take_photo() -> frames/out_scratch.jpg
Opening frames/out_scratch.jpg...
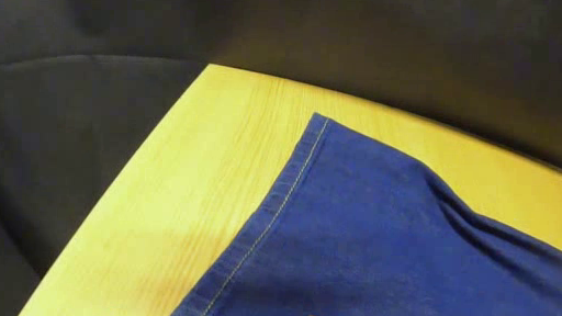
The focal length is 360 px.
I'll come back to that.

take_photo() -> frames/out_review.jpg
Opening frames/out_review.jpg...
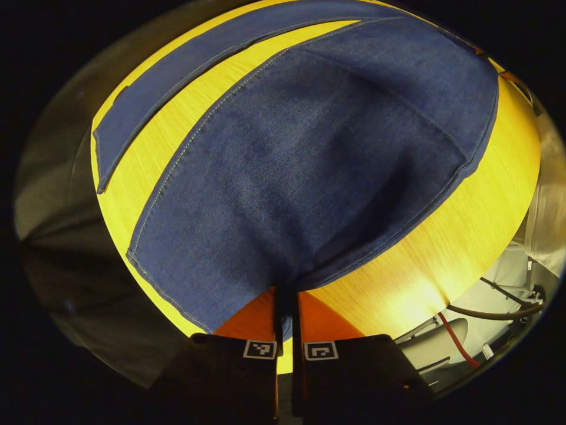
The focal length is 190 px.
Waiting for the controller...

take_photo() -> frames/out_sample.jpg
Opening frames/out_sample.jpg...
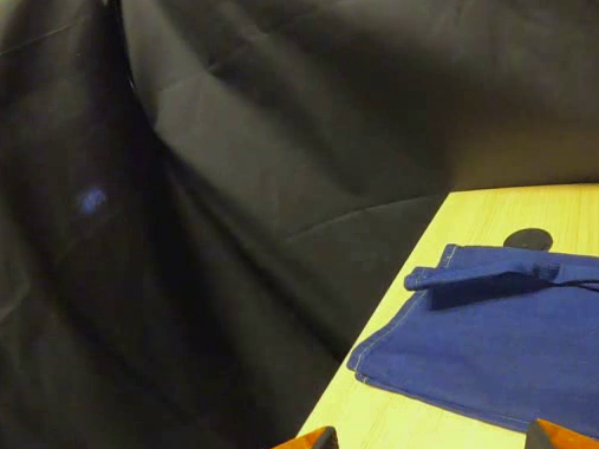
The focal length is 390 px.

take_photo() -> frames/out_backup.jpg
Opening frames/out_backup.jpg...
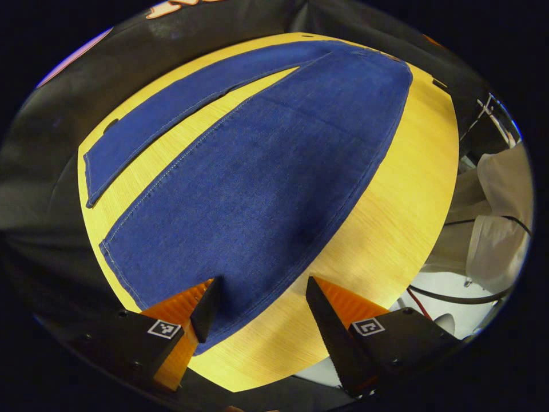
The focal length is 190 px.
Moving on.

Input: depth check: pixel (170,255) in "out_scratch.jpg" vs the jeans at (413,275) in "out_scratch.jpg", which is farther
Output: The jeans at (413,275) in "out_scratch.jpg"
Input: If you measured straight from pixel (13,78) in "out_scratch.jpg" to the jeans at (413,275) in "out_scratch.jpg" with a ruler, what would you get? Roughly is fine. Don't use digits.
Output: Forty-five centimetres
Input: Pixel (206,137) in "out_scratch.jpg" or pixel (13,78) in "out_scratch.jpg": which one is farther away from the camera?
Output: Pixel (13,78) in "out_scratch.jpg"
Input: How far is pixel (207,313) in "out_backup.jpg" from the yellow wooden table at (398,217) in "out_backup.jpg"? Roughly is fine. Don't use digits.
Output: Eighteen centimetres
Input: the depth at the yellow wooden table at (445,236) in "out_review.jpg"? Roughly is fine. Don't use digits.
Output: Nine centimetres
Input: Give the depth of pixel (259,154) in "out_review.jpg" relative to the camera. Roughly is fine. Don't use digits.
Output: Eleven centimetres
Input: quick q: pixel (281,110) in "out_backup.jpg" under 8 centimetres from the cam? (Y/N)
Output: N
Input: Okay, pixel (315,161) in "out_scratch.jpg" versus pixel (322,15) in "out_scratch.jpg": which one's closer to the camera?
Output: Pixel (315,161) in "out_scratch.jpg"
